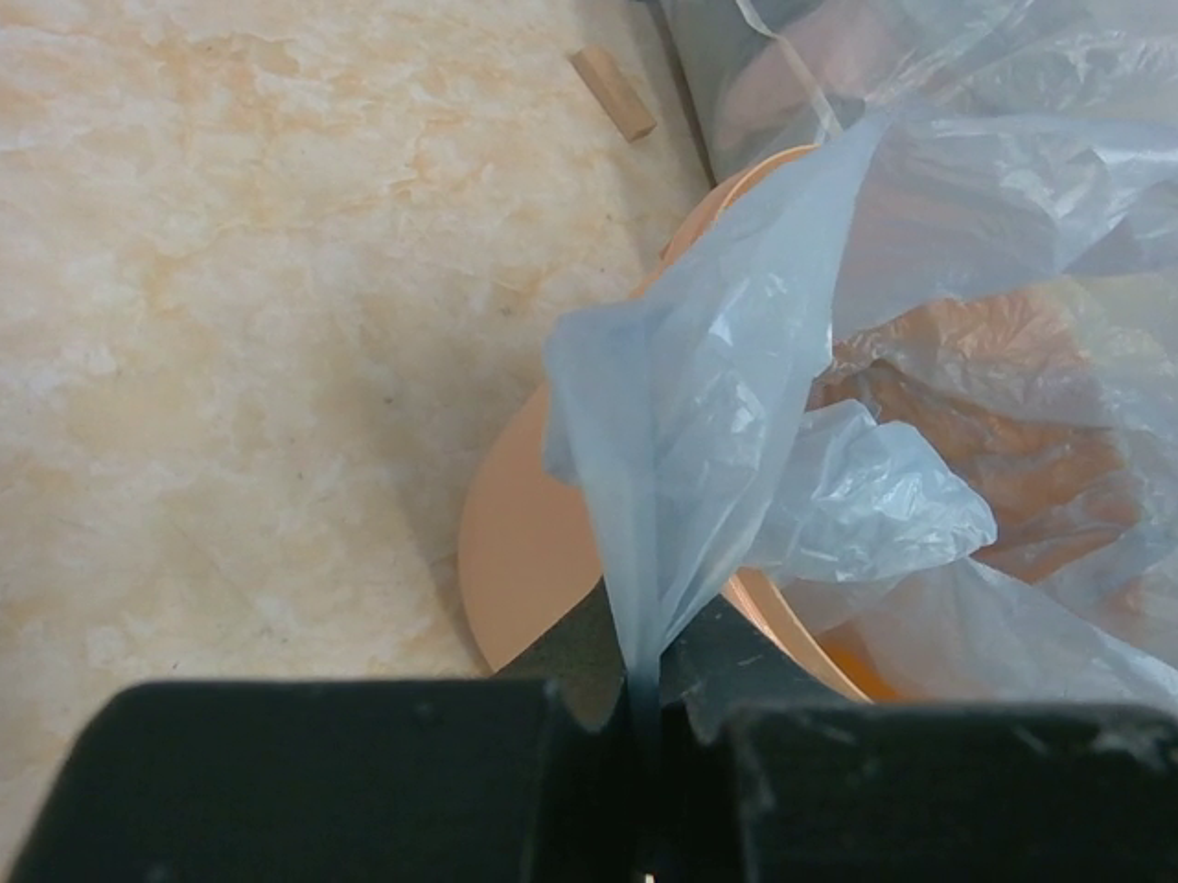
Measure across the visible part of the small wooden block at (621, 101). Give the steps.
True span: about 8.1 cm
Endpoints: (584, 48), (644, 134)
Span in the image = sqrt((644 - 584)^2 + (134 - 48)^2) = 105 px
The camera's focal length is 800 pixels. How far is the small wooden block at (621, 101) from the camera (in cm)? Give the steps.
Depth = focal length * true span / span in the image = 800 * 8.1 / 105 = 61.7 cm
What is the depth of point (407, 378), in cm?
44.6
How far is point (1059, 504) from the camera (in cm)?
32.0
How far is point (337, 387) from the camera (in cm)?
42.2
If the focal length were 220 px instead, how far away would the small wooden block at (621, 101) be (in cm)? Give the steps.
Depth = focal length * true span / span in the image = 220 * 8.1 / 105 = 17.0 cm
